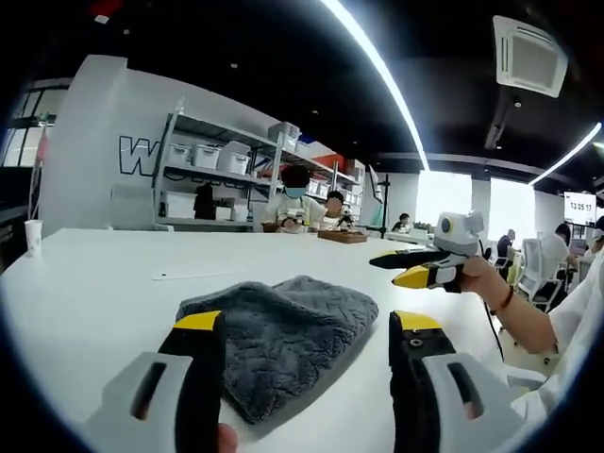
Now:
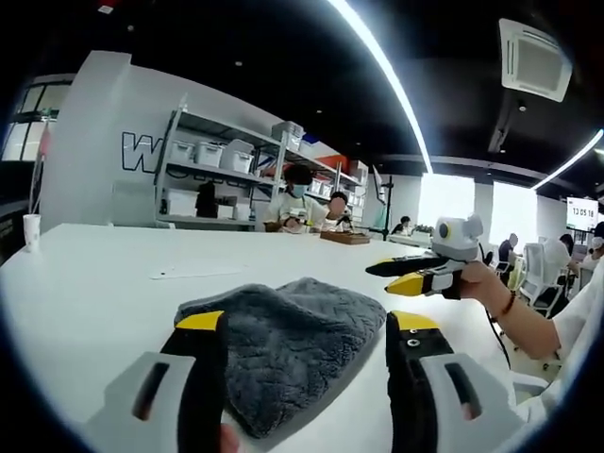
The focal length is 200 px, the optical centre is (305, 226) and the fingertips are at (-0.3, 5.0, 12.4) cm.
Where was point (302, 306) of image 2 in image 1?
[296, 301]
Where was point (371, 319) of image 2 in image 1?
[362, 313]
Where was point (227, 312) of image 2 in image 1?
[225, 309]
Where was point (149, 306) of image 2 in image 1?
[150, 305]
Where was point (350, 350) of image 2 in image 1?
[341, 342]
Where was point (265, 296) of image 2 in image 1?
[260, 293]
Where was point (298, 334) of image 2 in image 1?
[292, 327]
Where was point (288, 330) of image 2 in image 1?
[282, 324]
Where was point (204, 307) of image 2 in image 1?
[203, 304]
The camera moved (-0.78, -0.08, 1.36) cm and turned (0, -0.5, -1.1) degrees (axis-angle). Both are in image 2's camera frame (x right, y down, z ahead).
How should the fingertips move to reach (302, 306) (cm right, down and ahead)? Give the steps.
In image 1: (296, 301)
Lens distortion: small
Without the rotation = (296, 301) rotated by (0, 0.5, 1.1) degrees = (296, 301)
Shift in x = 296 - 302 = -6 px, too small to triangulate
Depth ≈ 22.3 cm
Right of the camera ≈ -0.4 cm
Down from the camera ≈ 9.5 cm
Offset = (right, down, depth) - fingertips = (-0.4, 9.5, 22.3) - (-0.3, 5.0, 12.4) = (-0.1, 4.5, 9.9) cm
Is that point where the fingertips would close? no
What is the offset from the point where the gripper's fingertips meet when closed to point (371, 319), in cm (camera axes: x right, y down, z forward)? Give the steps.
In image 1: (362, 313)
Lens distortion: too large to triangulate
Depth ≈ 21.9 cm
Right of the camera ≈ 8.2 cm
Down from the camera ≈ 11.6 cm
Offset = (right, down, depth) - fingertips = (8.2, 11.6, 21.9) - (-0.3, 5.0, 12.4) = (8.5, 6.6, 9.5) cm
Is that point where the fingertips would close? no
